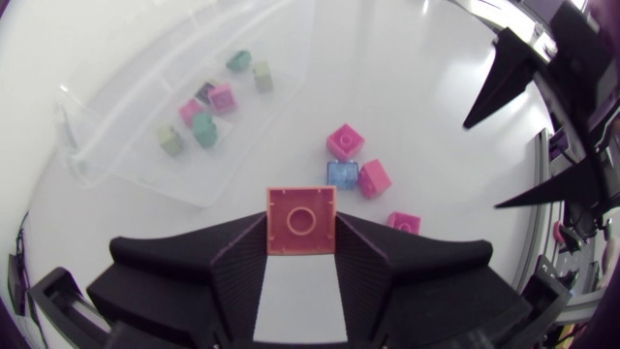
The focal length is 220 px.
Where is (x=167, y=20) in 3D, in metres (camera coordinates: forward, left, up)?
(0.420, 0.357, 0.366)

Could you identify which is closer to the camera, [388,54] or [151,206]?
[151,206]

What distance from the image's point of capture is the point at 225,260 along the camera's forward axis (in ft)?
0.160

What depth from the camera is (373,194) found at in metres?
0.211

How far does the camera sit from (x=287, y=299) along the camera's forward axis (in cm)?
18.7

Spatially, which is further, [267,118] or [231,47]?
[267,118]

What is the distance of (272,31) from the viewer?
15.9 cm

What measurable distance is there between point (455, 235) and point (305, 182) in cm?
19.4

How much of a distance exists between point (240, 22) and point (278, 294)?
0.232 metres

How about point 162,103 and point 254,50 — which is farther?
point 254,50

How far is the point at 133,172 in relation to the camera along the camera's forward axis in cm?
10.0

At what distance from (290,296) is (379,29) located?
1.593 ft

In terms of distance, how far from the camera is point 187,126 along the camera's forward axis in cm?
13.6

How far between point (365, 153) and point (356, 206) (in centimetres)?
6.7

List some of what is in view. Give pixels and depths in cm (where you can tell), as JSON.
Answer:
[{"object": "orange brick", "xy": [301, 220], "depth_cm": 9.7}, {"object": "clear container", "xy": [108, 165]}]

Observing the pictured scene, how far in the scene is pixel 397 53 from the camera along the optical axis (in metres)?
0.345

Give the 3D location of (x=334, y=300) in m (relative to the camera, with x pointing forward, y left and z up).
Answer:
(0.184, -0.033, -0.141)

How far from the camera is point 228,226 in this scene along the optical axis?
0.074m
